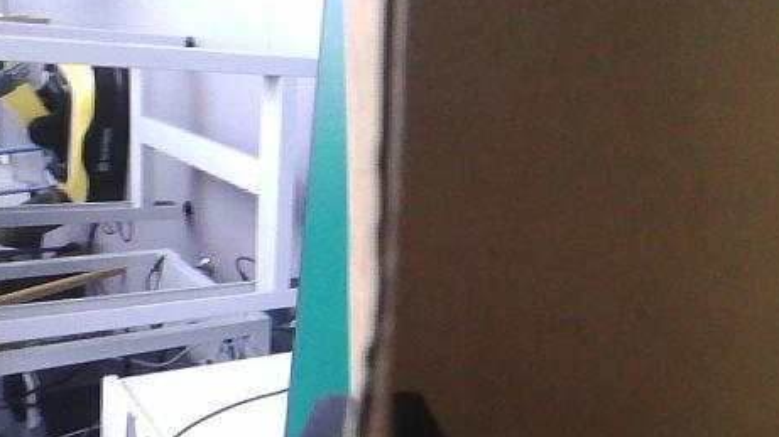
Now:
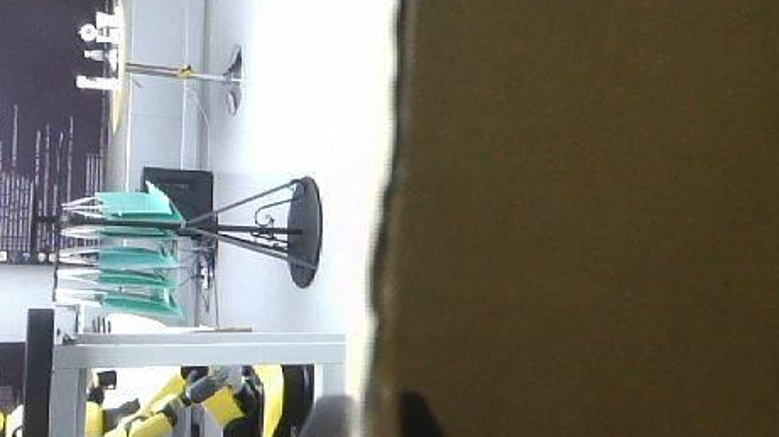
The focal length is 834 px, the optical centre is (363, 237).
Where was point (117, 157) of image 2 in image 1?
out of view
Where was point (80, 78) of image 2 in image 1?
out of view
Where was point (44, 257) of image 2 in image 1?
out of view
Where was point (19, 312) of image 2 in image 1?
out of view
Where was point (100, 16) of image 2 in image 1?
out of view
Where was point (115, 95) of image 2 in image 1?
out of view
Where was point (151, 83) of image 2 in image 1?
out of view
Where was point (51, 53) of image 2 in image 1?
out of view
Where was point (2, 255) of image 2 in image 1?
out of view
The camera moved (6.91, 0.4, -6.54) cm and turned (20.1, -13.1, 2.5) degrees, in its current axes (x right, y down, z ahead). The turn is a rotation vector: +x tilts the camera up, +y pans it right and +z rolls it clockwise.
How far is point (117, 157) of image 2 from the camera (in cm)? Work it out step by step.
Match in image 1: out of view, so can't triangulate
Depth by eye ≈ 613.5 cm
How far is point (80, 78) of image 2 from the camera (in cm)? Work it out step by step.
Match in image 1: out of view, so can't triangulate
Depth by eye ≈ 609.1 cm
